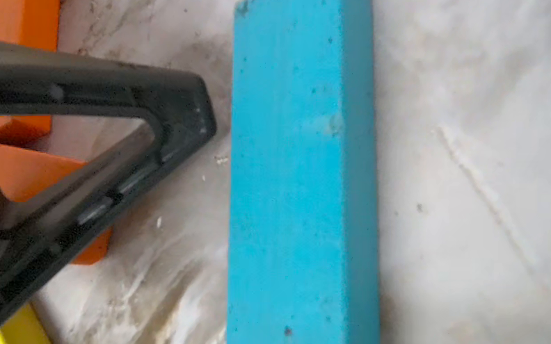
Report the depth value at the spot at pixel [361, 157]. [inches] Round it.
4 inches
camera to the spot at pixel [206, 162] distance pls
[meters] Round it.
0.13 meters
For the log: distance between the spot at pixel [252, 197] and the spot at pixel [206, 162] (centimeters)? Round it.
4 centimeters
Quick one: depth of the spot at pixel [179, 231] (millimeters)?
132 millimeters
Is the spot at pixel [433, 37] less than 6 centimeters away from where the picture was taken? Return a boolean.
false
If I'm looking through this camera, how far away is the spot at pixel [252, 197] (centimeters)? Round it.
10 centimeters
